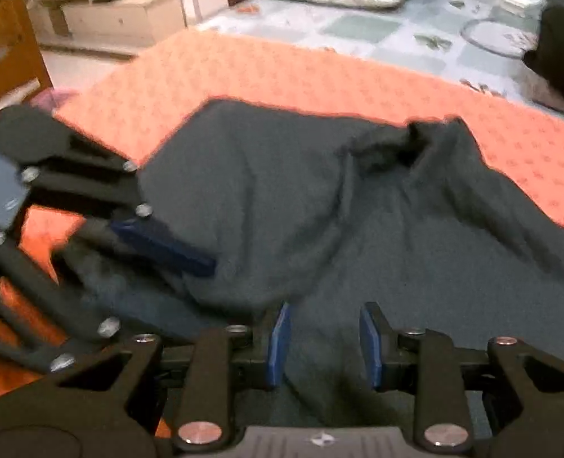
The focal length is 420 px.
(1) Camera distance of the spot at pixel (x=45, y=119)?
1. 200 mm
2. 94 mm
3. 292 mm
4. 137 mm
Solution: 1. 200 mm
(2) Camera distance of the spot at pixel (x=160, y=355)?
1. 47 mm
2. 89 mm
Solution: 2. 89 mm
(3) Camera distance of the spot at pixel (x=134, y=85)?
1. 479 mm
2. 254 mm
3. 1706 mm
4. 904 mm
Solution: 1. 479 mm
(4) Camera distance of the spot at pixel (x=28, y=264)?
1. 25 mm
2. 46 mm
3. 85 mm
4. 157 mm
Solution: 4. 157 mm
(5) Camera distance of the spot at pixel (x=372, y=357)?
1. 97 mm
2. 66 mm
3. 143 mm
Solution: 1. 97 mm
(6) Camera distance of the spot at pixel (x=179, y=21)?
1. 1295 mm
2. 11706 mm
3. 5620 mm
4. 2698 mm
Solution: 4. 2698 mm
